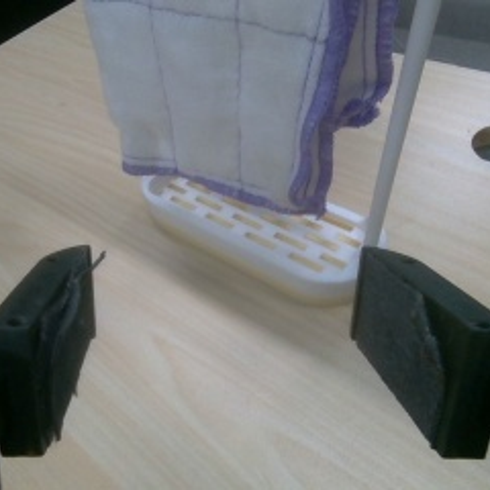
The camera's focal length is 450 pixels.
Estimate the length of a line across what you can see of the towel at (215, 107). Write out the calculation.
Physical size ≈ 13.3 cm
Opposite edges: (109, 107), (376, 107)
Size in the image = 376 − 109 = 267 px
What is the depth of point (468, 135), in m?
0.318
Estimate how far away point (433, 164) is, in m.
0.307
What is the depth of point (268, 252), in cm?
25.2
